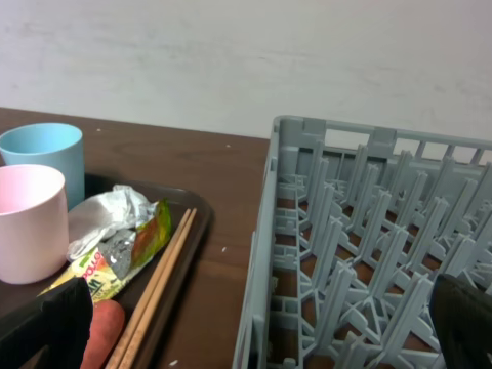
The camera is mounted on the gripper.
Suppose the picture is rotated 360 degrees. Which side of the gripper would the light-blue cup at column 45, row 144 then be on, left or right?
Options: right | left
left
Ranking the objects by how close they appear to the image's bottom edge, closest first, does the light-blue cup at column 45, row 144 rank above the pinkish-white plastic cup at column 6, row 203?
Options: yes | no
no
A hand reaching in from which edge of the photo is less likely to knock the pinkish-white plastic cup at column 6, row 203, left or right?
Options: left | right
right
